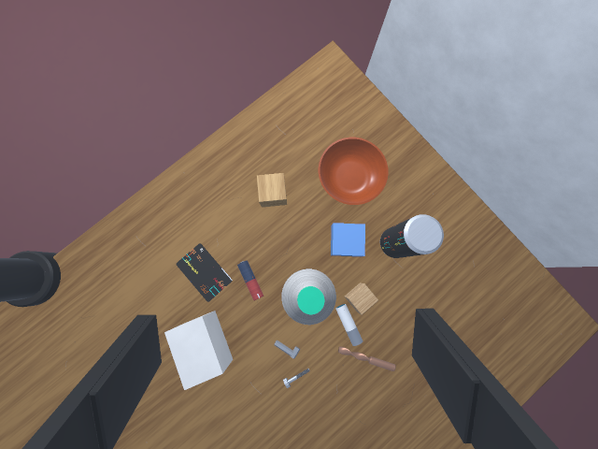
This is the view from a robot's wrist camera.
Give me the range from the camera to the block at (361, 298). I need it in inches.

around 20.2 in

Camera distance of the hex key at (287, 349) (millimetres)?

around 534 mm

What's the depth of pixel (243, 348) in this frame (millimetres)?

around 541 mm

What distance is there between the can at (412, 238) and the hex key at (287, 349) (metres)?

around 0.268 m

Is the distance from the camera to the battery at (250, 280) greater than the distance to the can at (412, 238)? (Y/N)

Y

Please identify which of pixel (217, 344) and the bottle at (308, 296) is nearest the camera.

the bottle at (308, 296)

